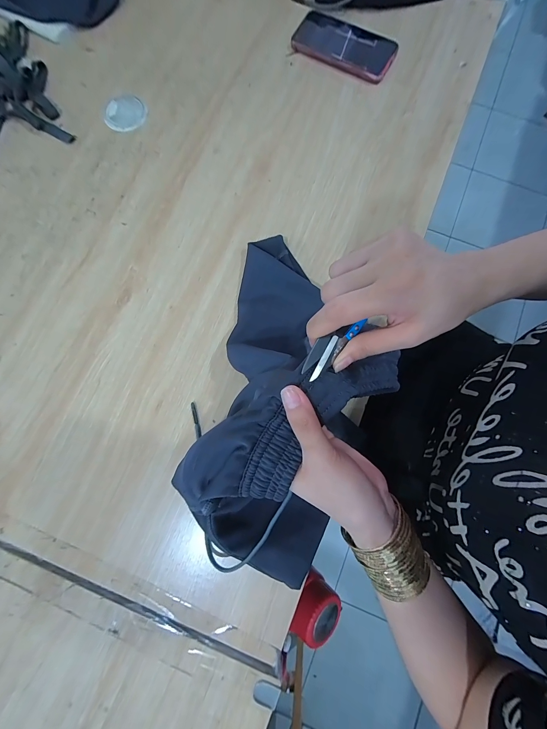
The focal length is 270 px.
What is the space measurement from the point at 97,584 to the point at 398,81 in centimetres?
82.6

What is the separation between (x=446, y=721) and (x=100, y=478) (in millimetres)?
400

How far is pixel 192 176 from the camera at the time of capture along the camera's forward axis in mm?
424

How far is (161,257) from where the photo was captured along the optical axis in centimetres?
39.6

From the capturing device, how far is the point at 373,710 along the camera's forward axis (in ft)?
3.251

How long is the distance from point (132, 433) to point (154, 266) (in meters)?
0.228

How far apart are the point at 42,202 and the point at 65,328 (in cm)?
19.8

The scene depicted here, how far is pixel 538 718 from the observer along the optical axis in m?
0.145

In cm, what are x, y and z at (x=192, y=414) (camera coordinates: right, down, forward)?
(-10.1, 6.4, 35.0)

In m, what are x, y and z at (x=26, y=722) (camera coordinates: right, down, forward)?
(-0.265, 0.386, 0.298)

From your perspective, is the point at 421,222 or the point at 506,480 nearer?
the point at 506,480

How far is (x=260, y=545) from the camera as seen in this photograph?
291 millimetres

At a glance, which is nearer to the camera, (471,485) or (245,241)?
(471,485)

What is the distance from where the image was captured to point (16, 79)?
1.432 ft

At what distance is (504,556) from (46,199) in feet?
2.092

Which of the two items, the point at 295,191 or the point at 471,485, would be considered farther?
the point at 295,191

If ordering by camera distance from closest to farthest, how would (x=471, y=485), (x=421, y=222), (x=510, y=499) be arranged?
1. (x=510, y=499)
2. (x=471, y=485)
3. (x=421, y=222)

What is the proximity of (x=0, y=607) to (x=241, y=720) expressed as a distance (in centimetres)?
29.3

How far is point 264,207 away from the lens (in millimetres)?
409

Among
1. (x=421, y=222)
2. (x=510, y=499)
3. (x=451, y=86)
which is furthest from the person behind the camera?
(x=451, y=86)

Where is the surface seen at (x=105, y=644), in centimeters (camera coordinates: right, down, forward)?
(-18.5, 31.2, 30.5)

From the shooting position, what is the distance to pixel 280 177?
41.6 centimetres

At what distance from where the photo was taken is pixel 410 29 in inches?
18.28
